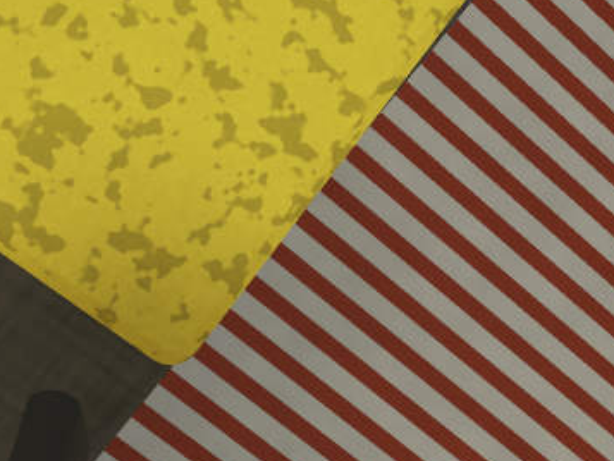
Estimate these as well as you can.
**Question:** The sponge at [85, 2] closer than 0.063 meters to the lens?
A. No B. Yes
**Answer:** A. No

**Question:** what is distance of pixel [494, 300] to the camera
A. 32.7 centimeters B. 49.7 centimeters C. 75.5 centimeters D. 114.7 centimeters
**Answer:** D. 114.7 centimeters

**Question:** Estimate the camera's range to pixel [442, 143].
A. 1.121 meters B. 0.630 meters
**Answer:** A. 1.121 meters

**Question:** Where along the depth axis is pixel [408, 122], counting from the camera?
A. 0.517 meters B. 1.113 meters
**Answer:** B. 1.113 meters

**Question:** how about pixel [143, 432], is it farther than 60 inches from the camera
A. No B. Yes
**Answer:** A. No

